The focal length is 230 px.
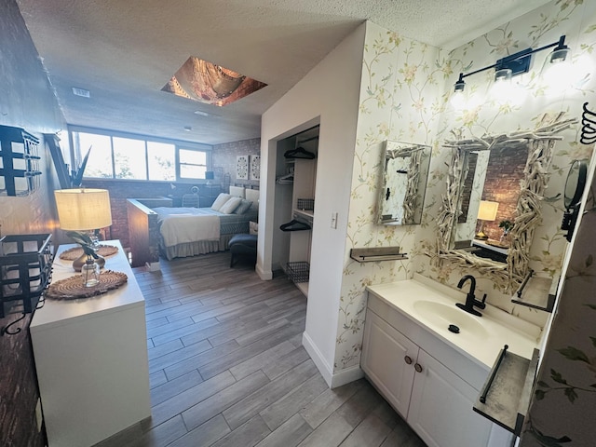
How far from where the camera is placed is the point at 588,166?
0.94 meters

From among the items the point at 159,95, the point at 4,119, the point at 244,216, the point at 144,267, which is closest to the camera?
the point at 4,119

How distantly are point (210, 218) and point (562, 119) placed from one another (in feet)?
14.6

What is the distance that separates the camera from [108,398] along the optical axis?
4.14 feet

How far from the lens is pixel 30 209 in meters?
1.30

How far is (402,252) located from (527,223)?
0.74 metres

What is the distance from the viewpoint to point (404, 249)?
1.79 metres

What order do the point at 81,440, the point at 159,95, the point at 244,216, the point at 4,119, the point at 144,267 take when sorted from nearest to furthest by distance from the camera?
the point at 4,119
the point at 81,440
the point at 159,95
the point at 144,267
the point at 244,216

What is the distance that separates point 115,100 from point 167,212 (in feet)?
6.87

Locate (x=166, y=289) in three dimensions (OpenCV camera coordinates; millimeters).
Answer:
(-1745, 869, 3033)

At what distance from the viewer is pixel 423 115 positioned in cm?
162

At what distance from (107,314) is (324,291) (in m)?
1.37

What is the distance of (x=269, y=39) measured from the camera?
1.61 m

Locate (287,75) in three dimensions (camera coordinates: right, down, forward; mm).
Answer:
(-98, -1354, 2102)

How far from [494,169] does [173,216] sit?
4.41 meters

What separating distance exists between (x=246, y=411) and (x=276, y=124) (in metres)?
2.74

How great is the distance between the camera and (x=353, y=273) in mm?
1632

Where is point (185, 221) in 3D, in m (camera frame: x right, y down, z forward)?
(-2.02, -0.04, 4.13)

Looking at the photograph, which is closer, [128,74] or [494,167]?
[494,167]

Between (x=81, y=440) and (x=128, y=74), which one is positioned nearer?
(x=81, y=440)

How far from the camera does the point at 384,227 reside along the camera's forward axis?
168 cm

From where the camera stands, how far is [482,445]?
103 centimetres

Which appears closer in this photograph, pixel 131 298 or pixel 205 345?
pixel 131 298
